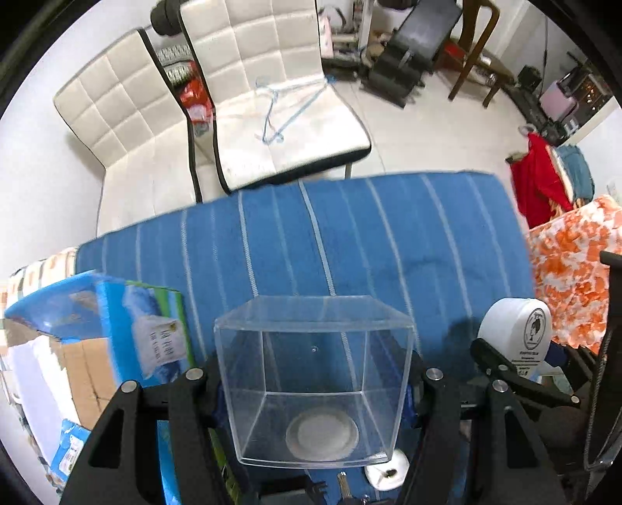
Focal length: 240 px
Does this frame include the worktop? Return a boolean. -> True
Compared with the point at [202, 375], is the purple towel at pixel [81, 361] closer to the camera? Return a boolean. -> I don't see a purple towel.
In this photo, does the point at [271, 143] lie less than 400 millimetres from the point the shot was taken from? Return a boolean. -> False
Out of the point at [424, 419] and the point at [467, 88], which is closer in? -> The point at [424, 419], it seems.
